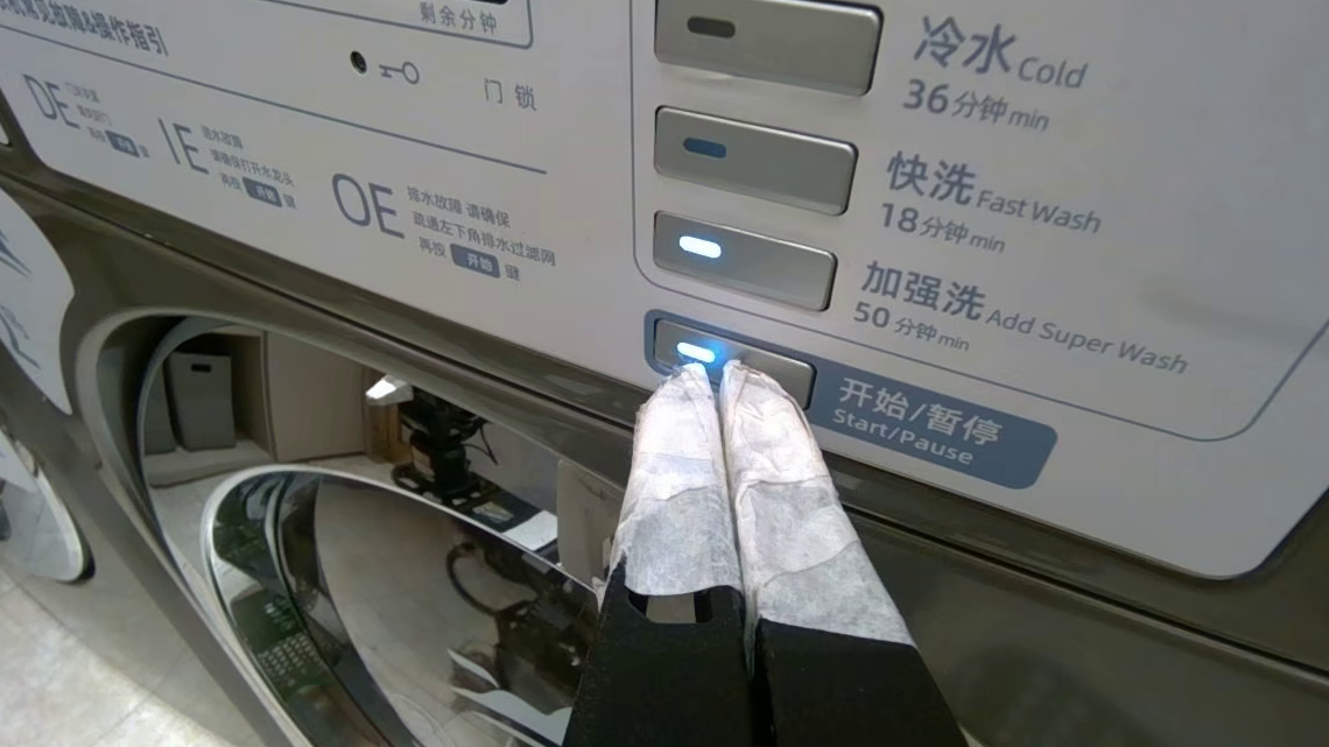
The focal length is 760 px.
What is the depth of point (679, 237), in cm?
14.2
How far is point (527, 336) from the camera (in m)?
0.177
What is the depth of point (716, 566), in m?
0.094
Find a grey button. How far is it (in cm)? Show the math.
Pixel: (778, 166)
Opposite edges: (656, 140), (851, 181)
Size in pixels = √((851 − 656)² + (181 − 140)²) = 199 px
Real size ≈ 3.5 cm
Distance from the camera = focal length × real size ÷ size in pixels = 760 × 3.5 ÷ 199 = 13.4 cm
